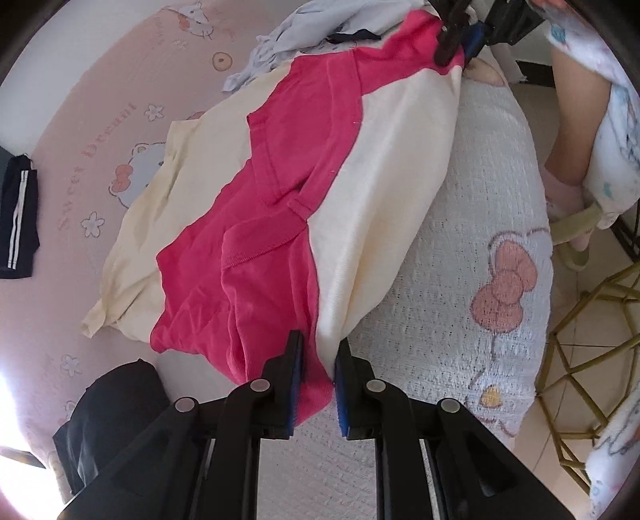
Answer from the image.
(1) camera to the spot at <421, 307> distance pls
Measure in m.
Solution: 0.110
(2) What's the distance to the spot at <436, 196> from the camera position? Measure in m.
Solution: 0.118
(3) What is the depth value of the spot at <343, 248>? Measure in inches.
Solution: 4.1
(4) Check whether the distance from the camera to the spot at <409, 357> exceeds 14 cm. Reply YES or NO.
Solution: NO.
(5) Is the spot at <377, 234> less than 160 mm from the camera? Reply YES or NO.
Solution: YES.
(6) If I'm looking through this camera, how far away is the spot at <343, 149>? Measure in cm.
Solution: 14.1
